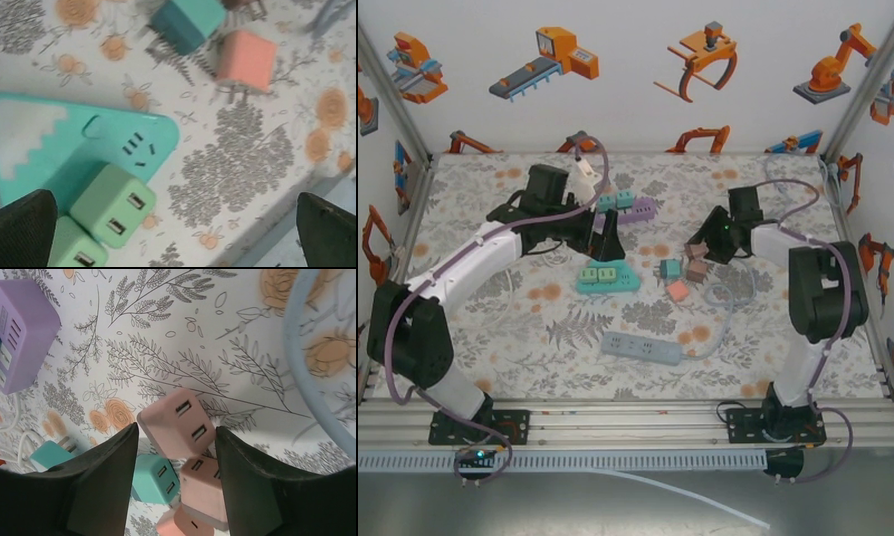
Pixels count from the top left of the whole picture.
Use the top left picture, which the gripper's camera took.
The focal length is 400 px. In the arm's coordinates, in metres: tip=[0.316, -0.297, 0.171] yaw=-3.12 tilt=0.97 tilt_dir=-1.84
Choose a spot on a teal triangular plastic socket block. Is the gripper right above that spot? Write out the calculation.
Teal triangular plastic socket block: at (124, 134)
Spot straight below the gripper: (121, 188)
Offset right in the image ~ 0.013 m
Offset up in the image ~ 0.035 m
Image right, in the arm's axes = (cos(yaw), sin(yaw)) = (cos(-3.12), sin(-3.12)) = (-1.000, -0.022)
Image up, in the arm's axes = (-sin(yaw), cos(yaw)) = (0.022, -1.000)
Move = offset right * image right + offset up * image up = 0.013 * (-1.000, -0.022) + 0.035 * (0.022, -1.000) = (-0.012, -0.035) m
New position = tip + move = (0.316, -0.297) + (-0.012, -0.035) = (0.304, -0.332) m
Distance to move = sqrt((-0.012)**2 + (-0.035)**2) = 0.037 m
Lined up (within 0.02 m)? 0.037 >= 0.02, so no
